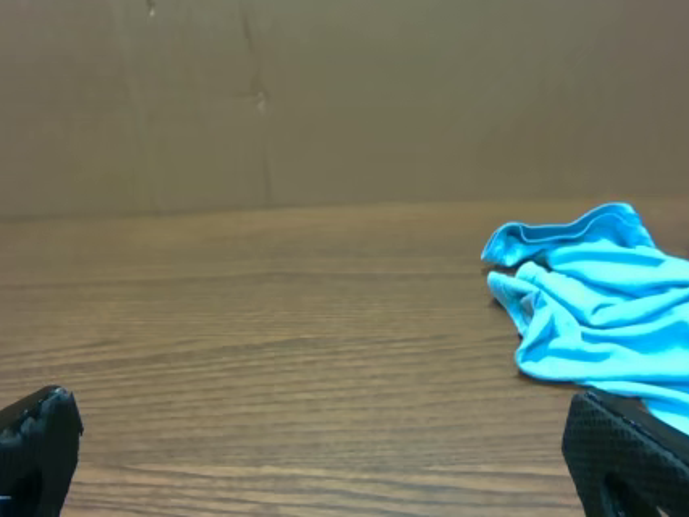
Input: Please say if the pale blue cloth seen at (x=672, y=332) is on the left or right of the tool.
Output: right
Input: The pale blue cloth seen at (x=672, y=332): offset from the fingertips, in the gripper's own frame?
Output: right: 0.233 meters; down: 0.138 meters; forward: 0.215 meters
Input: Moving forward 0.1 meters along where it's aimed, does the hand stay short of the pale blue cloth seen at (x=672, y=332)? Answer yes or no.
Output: yes
